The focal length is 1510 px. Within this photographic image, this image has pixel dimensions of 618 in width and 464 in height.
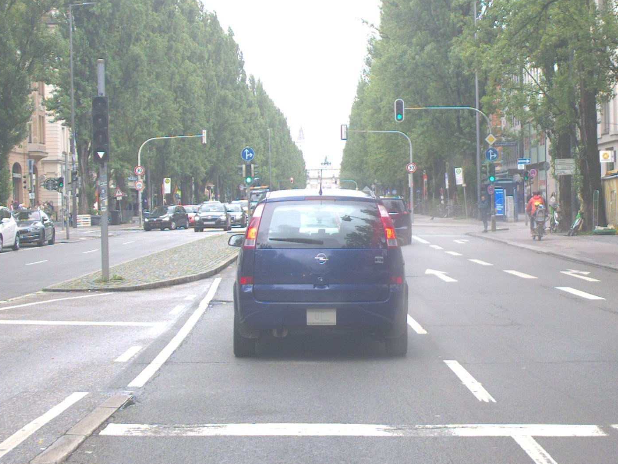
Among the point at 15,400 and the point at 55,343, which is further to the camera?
the point at 55,343

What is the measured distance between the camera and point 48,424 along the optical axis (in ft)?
33.1

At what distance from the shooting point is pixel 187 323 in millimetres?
18330

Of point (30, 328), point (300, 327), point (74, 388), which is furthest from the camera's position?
point (30, 328)

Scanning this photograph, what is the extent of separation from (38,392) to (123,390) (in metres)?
0.67

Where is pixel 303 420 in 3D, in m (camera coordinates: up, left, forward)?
(-1.28, 0.04, 10.38)

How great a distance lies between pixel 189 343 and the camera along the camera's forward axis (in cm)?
1605

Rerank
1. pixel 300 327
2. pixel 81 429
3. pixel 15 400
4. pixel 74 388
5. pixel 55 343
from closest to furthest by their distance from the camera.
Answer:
pixel 81 429, pixel 15 400, pixel 74 388, pixel 300 327, pixel 55 343

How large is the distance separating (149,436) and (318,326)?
403 centimetres

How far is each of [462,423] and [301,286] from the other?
3.64m

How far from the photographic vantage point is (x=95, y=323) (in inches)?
720

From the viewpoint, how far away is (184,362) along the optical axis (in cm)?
1406

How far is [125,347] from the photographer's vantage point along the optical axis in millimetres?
15731

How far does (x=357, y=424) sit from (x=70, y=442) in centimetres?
203

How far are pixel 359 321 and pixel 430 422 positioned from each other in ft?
11.0

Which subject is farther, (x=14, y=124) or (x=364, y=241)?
(x=14, y=124)

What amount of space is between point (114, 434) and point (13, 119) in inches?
2579

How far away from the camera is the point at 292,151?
68827 millimetres

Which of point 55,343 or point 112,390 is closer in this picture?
point 112,390

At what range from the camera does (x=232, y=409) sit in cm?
1089

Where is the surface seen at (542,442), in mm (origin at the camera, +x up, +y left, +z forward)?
(-1313, -1468, 9520)

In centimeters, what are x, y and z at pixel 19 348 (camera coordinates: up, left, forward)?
(-116, 291, 1529)

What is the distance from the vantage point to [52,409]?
10.9m
